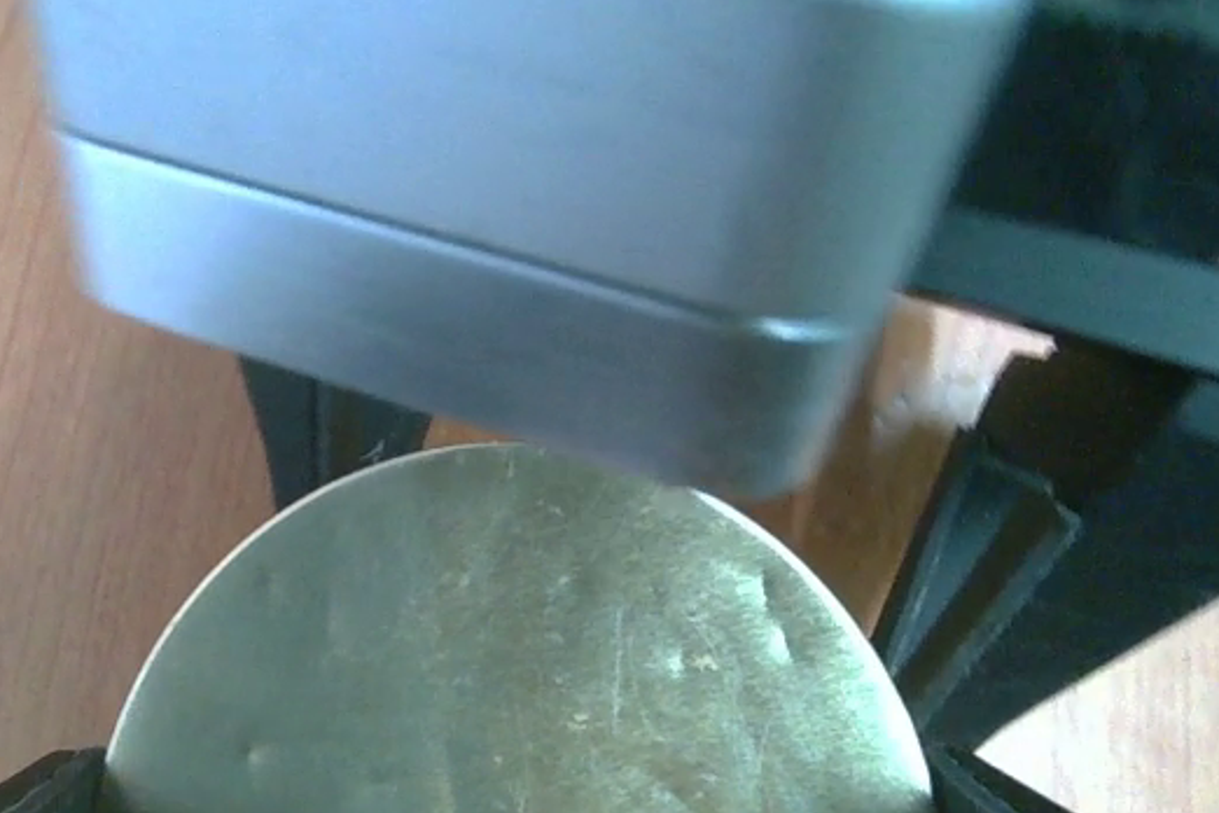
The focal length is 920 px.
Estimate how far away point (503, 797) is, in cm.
8.7
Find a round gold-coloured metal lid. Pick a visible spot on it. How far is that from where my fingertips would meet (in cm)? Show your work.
Where the fingertips would meet: at (507, 810), depth ≈ 9.5 cm
Round gold-coloured metal lid: at (512, 744), depth ≈ 8.8 cm
Forward = object depth - fingertip depth = 8.8 - 9.5 = -0.7 cm
Right of the fingertips ≈ 0.0 cm
Down from the fingertips ≈ -0.9 cm
Straight-line distance = √(forward² + right² + down²) = √((-0.7)² + 0.0² + (-0.9)²) = 1.1 cm
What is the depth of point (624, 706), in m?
0.09
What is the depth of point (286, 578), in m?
0.09
